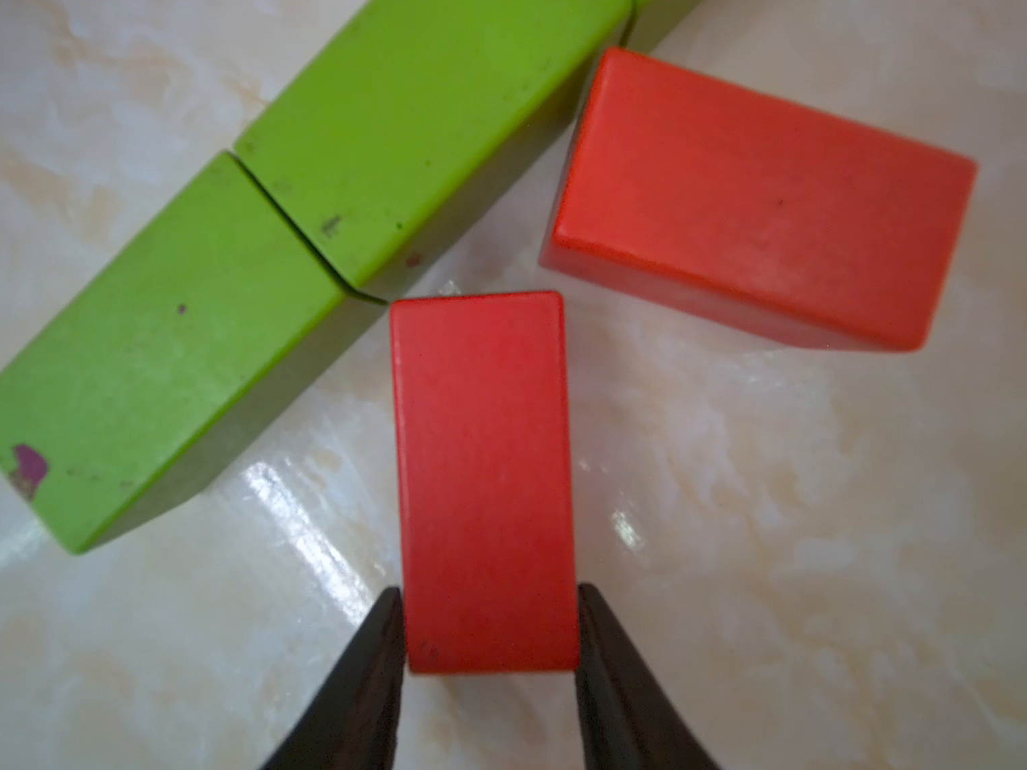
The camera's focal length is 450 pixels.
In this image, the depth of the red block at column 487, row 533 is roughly 75 mm.
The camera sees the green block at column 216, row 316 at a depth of 73 mm.
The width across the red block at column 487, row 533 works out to 28 mm.
